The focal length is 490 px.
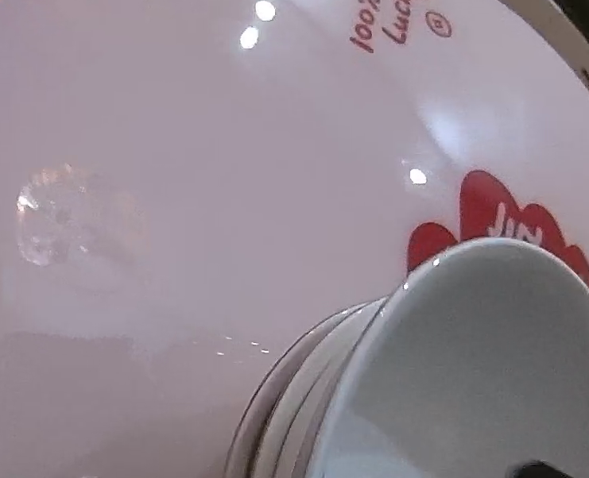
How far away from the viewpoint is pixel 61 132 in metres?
0.165

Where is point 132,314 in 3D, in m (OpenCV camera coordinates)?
(-0.056, 0.025, 0.162)

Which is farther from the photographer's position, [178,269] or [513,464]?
[178,269]

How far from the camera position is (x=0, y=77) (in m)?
0.152

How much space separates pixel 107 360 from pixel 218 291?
48mm

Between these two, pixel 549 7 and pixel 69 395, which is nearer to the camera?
pixel 69 395

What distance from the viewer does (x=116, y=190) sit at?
0.171 metres

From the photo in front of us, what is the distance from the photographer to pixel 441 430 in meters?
0.143

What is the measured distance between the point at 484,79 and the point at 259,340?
8.60 inches

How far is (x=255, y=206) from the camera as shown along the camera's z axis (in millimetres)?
193

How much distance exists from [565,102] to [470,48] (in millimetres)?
98

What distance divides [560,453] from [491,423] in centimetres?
3.1

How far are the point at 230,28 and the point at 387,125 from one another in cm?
8.6

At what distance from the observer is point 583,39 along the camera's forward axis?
128.0 centimetres

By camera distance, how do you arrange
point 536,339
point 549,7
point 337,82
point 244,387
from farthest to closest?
1. point 549,7
2. point 337,82
3. point 244,387
4. point 536,339

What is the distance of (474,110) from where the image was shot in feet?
0.886

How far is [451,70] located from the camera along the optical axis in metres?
0.269

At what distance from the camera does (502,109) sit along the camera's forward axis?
285mm

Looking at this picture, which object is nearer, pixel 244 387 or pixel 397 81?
pixel 244 387

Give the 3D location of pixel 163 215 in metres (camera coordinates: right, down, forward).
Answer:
(-0.047, -0.009, 0.176)

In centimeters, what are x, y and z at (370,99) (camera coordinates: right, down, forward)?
(3.8, -6.9, 23.4)

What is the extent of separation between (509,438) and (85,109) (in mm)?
188

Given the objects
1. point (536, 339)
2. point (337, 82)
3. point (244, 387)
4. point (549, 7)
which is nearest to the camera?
point (536, 339)
